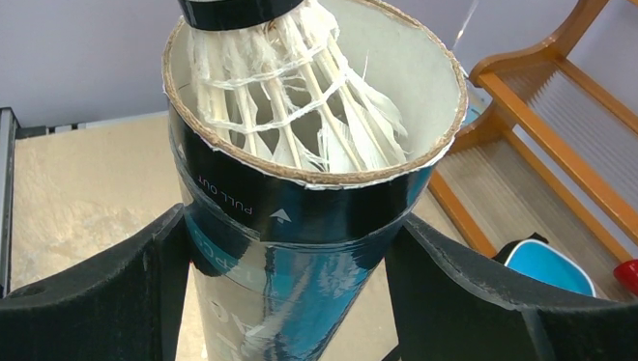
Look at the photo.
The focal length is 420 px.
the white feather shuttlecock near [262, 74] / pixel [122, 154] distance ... 52.3 centimeters
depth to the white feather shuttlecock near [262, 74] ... 8.0 centimeters
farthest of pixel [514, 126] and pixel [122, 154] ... Pixel [514, 126]
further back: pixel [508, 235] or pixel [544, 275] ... Pixel [508, 235]
